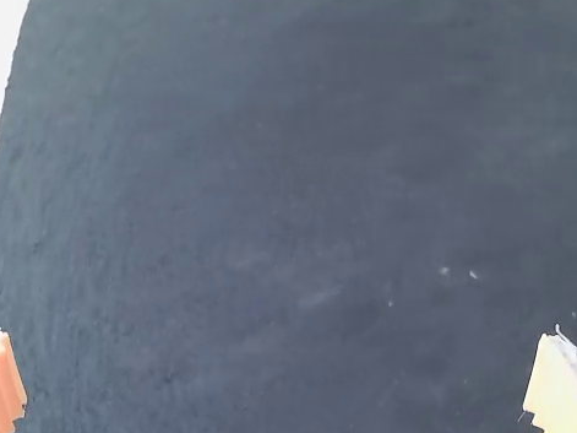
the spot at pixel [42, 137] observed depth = 44.3 centimeters.
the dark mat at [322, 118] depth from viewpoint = 42.4 centimeters.
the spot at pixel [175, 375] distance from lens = 35.1 centimeters.
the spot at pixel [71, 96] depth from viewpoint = 45.8 centimeters.
